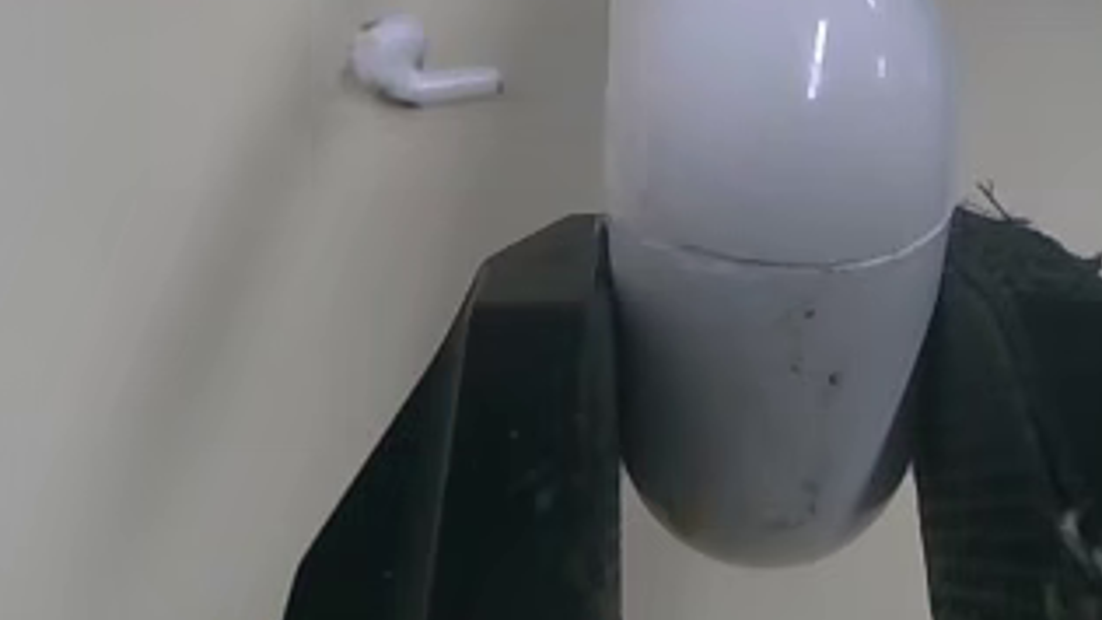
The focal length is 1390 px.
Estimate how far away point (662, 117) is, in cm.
7.5
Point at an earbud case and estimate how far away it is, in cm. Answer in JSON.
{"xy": [774, 169], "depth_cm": 7.2}
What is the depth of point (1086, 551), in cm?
6.3
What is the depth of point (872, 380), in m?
0.078
